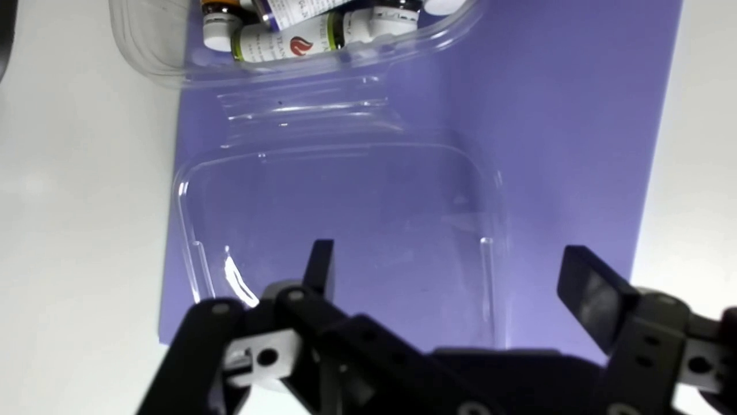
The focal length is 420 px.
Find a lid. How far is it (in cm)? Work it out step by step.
Location: (392, 21)
Edges: (370, 20), (417, 26)
Span in the image = sqrt((417 - 370)**2 + (26 - 20)**2) = 47 px
Physical span ~ 2.2 cm
Distance from the camera = focal length * physical span / span in the image = 420 * 2.2 / 47 = 19.7 cm
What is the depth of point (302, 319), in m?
0.105
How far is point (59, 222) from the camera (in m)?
0.309
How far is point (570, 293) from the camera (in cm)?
15.2
